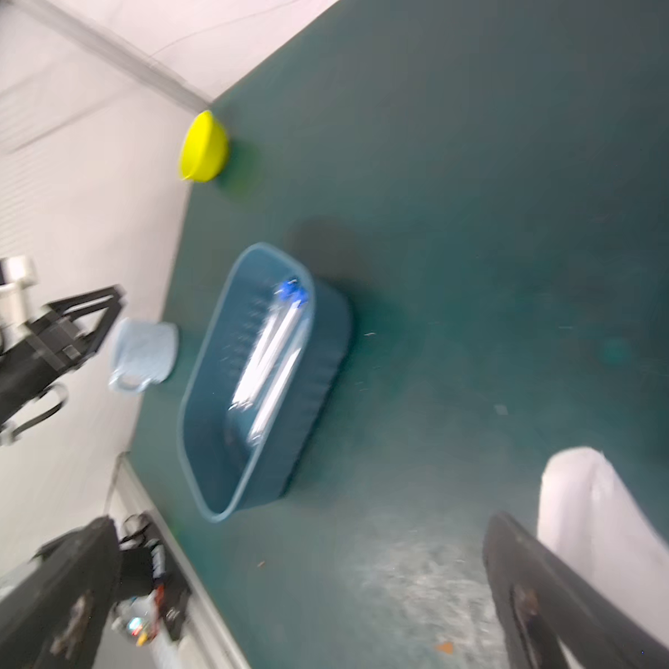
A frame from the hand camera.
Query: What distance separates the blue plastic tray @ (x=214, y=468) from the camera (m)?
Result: 0.427 meters
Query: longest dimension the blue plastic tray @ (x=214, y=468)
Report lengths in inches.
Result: 9.5 inches
